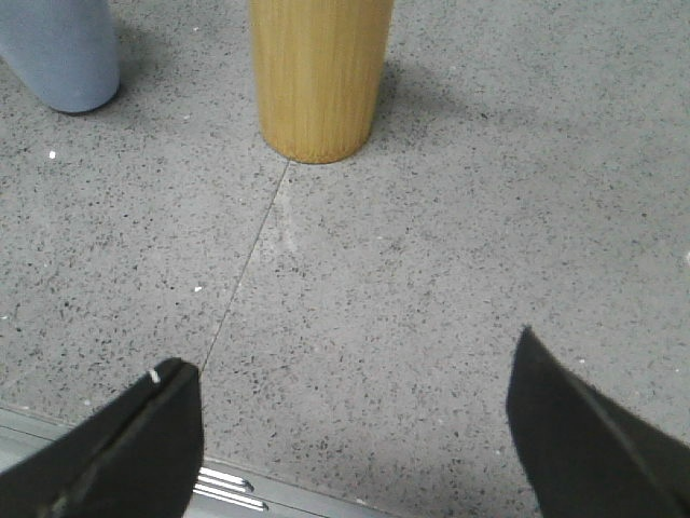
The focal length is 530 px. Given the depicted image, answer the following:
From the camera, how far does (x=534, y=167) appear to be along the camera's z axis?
1.209ft

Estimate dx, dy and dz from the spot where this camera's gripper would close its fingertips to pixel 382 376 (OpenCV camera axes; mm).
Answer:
(19, 38, 170)

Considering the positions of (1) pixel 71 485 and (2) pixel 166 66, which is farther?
(2) pixel 166 66

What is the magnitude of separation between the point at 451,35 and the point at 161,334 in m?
0.32

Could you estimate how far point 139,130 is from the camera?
1.192ft

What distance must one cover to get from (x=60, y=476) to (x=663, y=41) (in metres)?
0.53

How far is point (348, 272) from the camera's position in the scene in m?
0.32

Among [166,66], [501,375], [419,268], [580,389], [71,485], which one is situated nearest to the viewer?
[71,485]

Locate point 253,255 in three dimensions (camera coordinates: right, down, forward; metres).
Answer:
(-0.053, 0.005, 0.319)

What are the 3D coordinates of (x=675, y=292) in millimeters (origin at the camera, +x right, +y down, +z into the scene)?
(202, 28, 324)

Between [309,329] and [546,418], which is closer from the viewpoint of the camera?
[546,418]

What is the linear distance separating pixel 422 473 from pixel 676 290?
0.638 feet

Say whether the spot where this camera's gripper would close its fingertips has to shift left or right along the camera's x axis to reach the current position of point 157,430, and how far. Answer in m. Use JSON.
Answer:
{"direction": "left", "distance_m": 0.035}

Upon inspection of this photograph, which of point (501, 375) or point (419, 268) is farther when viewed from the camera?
point (419, 268)

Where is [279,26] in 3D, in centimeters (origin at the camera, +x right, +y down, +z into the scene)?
(-3.1, -11.2, 27.1)

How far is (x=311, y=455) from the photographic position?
26.4 cm

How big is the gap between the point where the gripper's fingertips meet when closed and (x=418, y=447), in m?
0.17

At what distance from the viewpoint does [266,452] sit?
0.26m

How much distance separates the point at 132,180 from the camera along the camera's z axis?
1.122 ft

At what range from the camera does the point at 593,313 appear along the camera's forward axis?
1.030ft

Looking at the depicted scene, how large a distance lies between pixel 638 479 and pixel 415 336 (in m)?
0.23

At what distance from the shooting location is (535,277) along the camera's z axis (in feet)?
1.06

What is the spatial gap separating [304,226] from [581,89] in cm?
24.8

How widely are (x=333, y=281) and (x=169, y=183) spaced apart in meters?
0.12

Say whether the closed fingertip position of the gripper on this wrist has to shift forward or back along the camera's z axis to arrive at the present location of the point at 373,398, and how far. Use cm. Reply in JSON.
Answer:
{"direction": "forward", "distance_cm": 16.4}

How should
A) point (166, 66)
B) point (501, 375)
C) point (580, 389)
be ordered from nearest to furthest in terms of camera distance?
point (580, 389)
point (501, 375)
point (166, 66)

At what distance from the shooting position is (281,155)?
360mm
